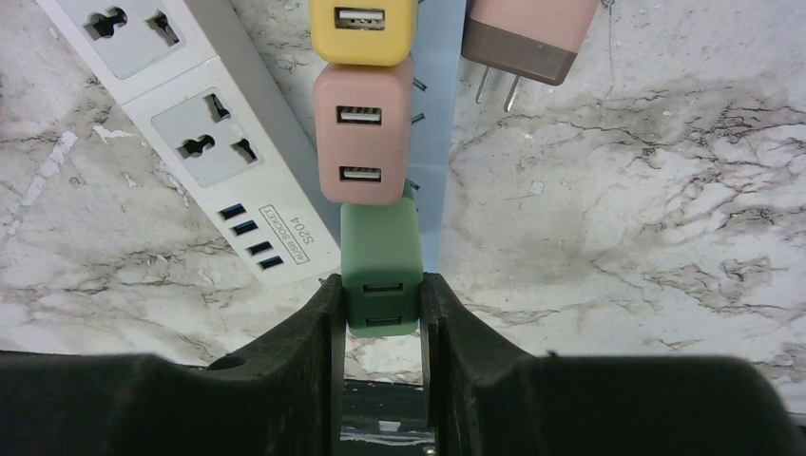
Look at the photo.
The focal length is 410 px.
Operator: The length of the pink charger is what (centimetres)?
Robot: 4.0 cm
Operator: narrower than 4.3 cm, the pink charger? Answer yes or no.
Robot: yes
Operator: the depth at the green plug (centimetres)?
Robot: 12.9 cm
